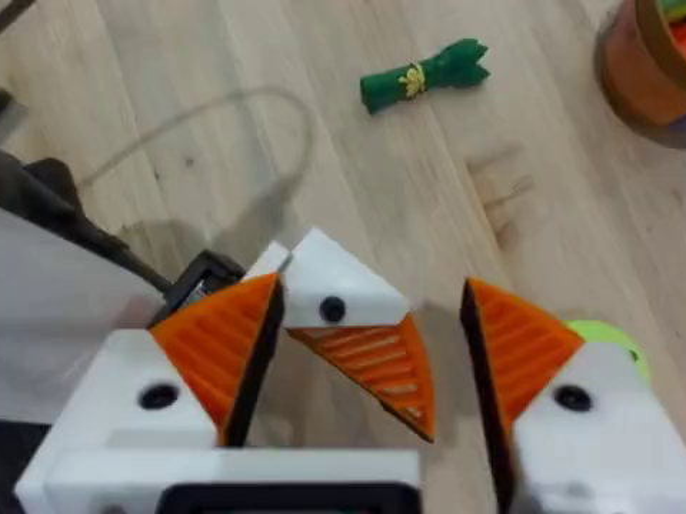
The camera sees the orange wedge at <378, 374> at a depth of 22 cm.
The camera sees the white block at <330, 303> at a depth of 21 cm.
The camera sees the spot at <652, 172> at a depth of 40 cm.
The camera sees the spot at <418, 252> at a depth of 40 cm.
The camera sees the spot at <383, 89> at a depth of 39 cm.
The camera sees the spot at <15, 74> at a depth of 42 cm.
